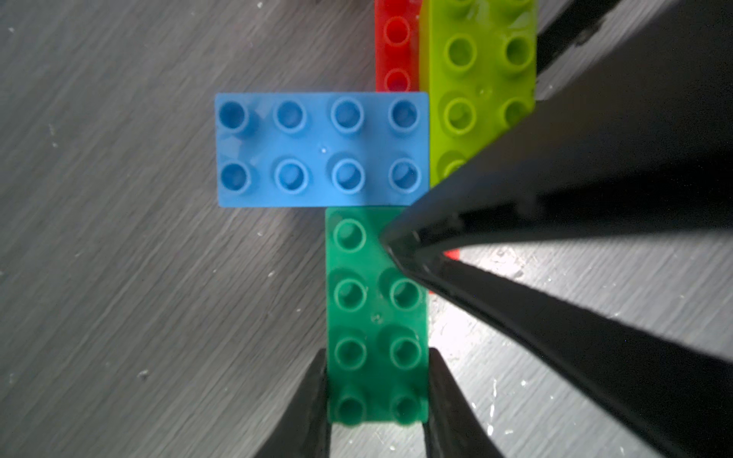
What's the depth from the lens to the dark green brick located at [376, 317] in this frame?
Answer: About 3.0 inches.
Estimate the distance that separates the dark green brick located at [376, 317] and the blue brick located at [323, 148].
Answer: About 1.9 inches.
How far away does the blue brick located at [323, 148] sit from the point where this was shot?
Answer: About 2.8 inches.
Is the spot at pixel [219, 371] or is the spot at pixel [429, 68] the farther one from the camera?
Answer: The spot at pixel [219, 371].
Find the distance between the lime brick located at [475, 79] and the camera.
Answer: About 2.9 inches.
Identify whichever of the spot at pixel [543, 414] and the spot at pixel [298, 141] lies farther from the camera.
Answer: The spot at pixel [543, 414].
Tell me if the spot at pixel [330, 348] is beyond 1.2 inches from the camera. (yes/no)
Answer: Yes.
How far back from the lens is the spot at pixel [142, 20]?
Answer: About 4.2 inches.
